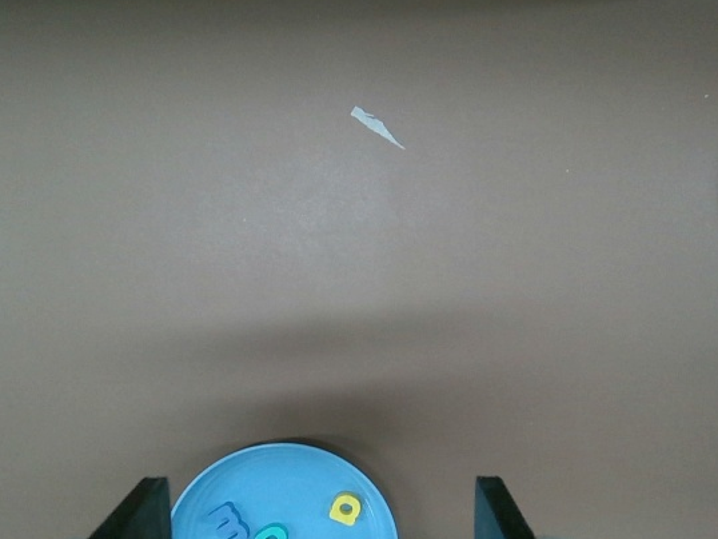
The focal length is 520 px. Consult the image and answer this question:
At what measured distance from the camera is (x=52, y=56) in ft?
1.40

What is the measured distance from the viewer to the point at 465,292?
453 mm

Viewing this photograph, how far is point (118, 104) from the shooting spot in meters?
0.43

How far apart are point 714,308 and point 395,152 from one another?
32.4 centimetres

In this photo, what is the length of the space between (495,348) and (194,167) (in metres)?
0.30

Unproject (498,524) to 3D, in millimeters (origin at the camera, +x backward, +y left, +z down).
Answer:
(-120, -33, 61)

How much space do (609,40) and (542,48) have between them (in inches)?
2.37

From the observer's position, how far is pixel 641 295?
46.4 cm

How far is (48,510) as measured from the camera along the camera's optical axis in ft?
1.41

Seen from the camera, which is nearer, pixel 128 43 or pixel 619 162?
pixel 128 43

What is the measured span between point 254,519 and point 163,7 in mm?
439

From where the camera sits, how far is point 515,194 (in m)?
0.46

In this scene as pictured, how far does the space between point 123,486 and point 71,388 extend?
0.10 m

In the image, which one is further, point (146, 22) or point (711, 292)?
point (711, 292)

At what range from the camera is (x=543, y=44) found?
45.4 centimetres

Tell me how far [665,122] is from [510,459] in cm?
33.1

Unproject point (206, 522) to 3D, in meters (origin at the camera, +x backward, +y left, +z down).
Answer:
(-0.432, 0.131, 0.217)

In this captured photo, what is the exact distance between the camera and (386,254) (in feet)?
1.47

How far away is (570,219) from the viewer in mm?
458

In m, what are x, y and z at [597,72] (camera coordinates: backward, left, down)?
(-0.457, -0.208, -0.172)
